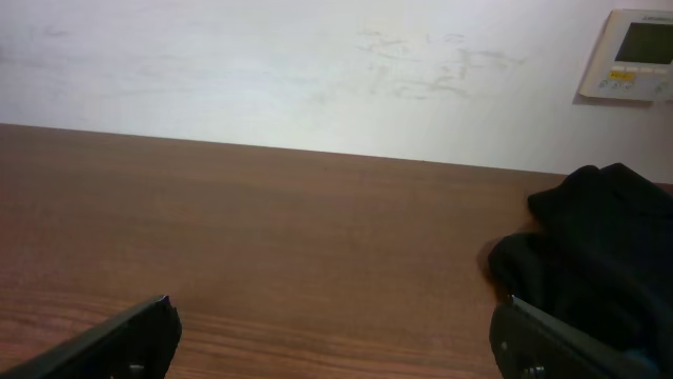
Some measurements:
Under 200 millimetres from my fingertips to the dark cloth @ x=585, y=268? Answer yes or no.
no
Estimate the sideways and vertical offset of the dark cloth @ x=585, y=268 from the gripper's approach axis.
right: 229 millimetres, down: 124 millimetres
